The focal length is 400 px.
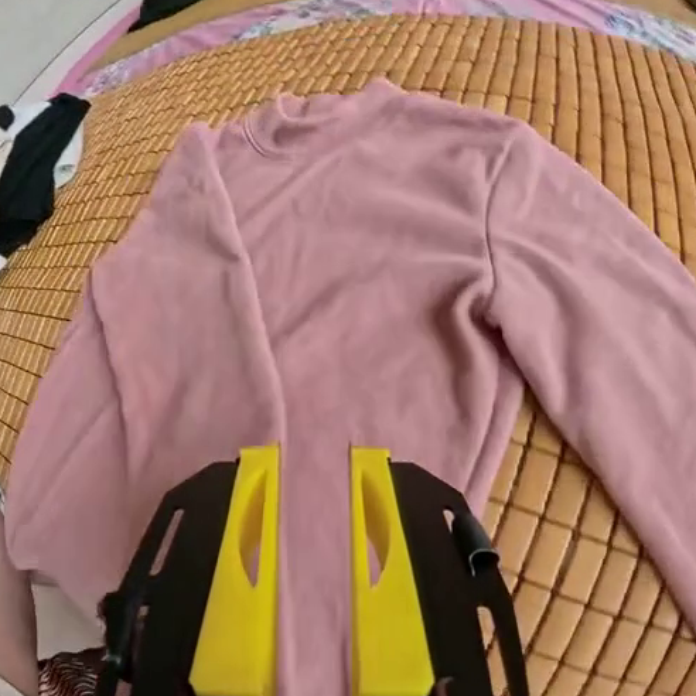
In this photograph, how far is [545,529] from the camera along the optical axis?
20.0 centimetres

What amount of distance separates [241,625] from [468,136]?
0.37 m

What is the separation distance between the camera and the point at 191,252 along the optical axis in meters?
0.36

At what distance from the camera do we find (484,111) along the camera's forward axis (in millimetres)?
321

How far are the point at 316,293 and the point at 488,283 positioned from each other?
124 mm

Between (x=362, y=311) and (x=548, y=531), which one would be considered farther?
(x=362, y=311)

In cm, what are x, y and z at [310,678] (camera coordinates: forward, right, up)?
(18.8, -2.0, -20.2)

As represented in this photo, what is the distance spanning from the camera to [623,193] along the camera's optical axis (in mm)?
276

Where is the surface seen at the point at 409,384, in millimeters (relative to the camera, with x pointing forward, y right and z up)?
(252, 39, -22)

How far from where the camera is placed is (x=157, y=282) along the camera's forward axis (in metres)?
0.36

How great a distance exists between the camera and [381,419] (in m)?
0.25

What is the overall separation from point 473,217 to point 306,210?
0.14 m

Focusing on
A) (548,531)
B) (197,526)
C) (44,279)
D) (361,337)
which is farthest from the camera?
(44,279)

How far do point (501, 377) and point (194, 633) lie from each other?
223 mm

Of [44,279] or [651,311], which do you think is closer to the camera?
[651,311]

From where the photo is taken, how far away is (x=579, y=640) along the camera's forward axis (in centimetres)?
16.6

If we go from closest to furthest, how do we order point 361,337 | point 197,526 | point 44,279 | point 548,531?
point 197,526 < point 548,531 < point 361,337 < point 44,279

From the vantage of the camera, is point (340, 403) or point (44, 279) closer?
point (340, 403)

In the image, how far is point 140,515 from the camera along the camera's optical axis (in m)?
0.27

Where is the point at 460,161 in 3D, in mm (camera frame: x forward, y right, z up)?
(314, 93, 157)

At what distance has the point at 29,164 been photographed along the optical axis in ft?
1.61

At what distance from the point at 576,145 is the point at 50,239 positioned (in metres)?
0.68

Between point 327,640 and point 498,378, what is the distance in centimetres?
19.6
